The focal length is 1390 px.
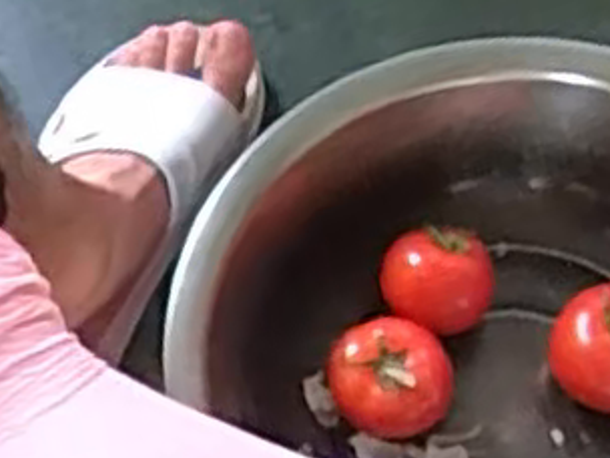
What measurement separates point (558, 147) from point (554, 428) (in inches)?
6.47

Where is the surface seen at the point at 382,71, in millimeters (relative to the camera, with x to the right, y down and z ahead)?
(44, -90, 794)

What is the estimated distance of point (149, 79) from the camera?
33.65 inches

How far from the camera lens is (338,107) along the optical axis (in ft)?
2.577

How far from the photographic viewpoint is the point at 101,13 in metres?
0.953

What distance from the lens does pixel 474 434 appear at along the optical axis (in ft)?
2.604

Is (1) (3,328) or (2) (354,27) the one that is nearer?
(1) (3,328)

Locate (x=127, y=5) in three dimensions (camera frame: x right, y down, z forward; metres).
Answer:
(-0.121, -0.152, 0.957)

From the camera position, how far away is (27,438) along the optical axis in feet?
0.686

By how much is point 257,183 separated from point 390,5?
9.51 inches

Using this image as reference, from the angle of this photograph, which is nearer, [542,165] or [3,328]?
[3,328]

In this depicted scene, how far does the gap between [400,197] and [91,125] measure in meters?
0.187

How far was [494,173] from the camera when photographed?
2.696 feet

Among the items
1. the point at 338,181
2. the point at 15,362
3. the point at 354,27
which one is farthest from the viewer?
the point at 354,27

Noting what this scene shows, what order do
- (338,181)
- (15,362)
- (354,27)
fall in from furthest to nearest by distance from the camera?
(354,27) > (338,181) > (15,362)

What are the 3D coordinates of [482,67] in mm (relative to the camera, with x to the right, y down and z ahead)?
(102, -93, 798)

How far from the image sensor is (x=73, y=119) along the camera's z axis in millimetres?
839

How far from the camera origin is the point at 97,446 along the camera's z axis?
21.1 cm

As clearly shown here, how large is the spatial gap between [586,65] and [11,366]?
62.4 cm

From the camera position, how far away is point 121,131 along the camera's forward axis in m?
0.808

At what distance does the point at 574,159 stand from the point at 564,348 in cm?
11.6

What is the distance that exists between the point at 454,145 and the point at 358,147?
2.32 inches
